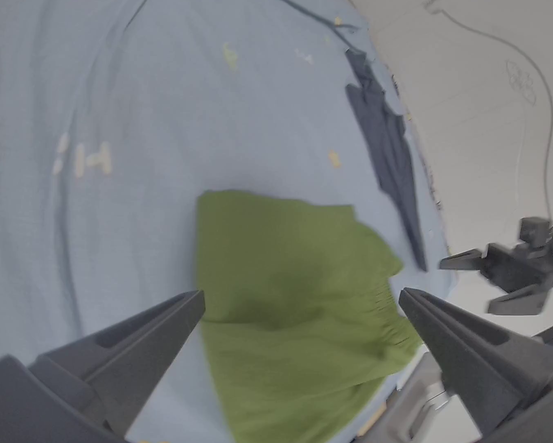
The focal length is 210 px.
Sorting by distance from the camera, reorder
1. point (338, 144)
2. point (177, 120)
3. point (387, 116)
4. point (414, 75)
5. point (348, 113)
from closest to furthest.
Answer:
point (177, 120)
point (338, 144)
point (348, 113)
point (387, 116)
point (414, 75)

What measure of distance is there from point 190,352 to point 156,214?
0.113 meters

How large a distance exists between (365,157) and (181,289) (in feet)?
1.356

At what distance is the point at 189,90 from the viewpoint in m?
0.196

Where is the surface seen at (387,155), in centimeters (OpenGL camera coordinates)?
(28.0, 16.3, -46.9)

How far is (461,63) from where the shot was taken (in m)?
0.554

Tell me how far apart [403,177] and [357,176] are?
0.802 ft

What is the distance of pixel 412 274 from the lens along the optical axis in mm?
431

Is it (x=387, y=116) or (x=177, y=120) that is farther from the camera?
(x=387, y=116)

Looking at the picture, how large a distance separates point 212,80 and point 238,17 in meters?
0.187

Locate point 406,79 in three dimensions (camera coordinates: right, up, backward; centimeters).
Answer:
(64.5, 70.0, -78.8)

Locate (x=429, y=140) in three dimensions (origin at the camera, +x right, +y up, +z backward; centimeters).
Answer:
(68.0, 34.6, -75.0)

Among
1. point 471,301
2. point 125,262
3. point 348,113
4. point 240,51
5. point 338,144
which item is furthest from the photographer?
point 471,301

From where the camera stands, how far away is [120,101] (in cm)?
15.0

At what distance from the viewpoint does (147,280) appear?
148 millimetres

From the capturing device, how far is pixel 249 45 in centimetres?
26.5

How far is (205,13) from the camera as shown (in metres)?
0.221

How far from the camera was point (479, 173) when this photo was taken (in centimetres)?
59.2

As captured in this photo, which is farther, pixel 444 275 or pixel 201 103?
pixel 444 275

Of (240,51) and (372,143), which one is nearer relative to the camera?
(240,51)

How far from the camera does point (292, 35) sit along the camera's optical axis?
1.157 feet

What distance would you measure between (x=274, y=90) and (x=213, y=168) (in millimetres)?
172
